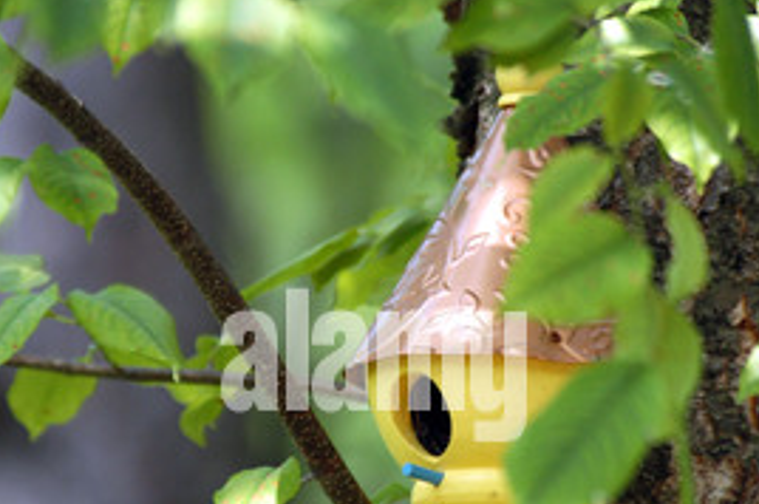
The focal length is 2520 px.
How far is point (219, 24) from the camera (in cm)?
81.9
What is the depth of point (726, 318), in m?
1.34
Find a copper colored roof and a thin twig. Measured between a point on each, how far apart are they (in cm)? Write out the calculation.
Copper colored roof: at (477, 270), depth ≈ 125.8 cm
Thin twig: at (227, 307), depth ≈ 116.4 cm
Offset across the image ≈ 12.1 cm
Depth offset = 125.8 − 116.4 = 9.4 cm
Straight-line distance = √(offset across the image² + depth offset²) = √(12.1² + 9.4²) = 15.3 cm
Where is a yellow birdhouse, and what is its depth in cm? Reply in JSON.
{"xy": [480, 409], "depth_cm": 123.5}
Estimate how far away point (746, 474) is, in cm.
132.6
